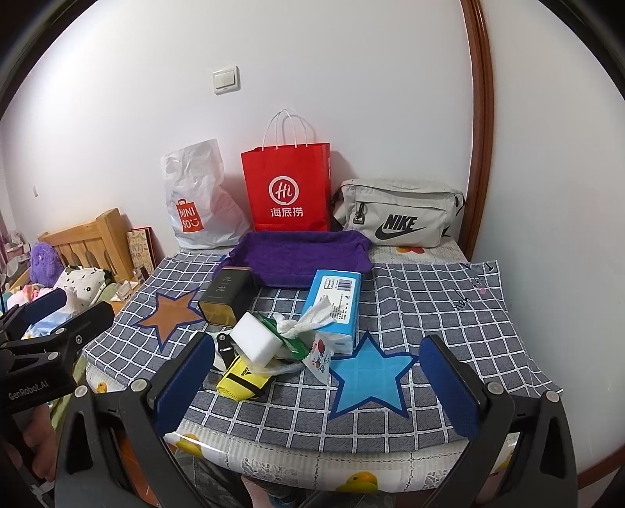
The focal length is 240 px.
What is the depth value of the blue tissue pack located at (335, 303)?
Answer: 40.4 centimetres
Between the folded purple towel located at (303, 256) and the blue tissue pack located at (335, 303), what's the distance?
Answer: 25.7 centimetres
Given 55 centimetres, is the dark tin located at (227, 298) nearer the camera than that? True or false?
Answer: true
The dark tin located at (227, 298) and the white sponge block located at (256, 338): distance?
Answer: 12.6 centimetres
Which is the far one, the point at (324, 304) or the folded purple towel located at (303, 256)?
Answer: the folded purple towel located at (303, 256)
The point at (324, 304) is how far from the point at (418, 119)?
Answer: 62.2 centimetres
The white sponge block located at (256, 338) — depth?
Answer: 32.9 centimetres
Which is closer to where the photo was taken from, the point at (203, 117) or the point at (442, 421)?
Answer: the point at (442, 421)
